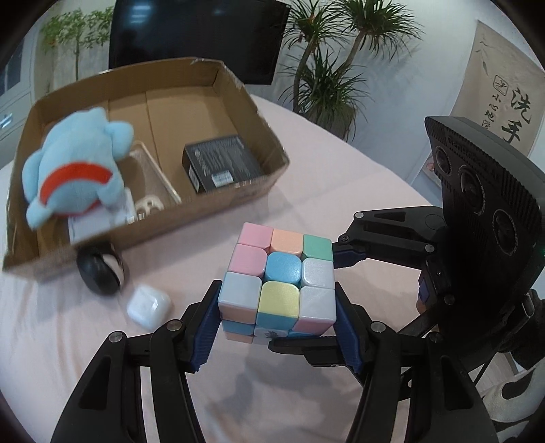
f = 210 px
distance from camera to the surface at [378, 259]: 0.136 m
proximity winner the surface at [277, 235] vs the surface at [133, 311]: the surface at [277, 235]
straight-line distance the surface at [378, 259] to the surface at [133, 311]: 0.231 m
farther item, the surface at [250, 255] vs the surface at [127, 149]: the surface at [127, 149]
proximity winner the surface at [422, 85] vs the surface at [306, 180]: the surface at [306, 180]
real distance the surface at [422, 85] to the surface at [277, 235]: 2.063 m
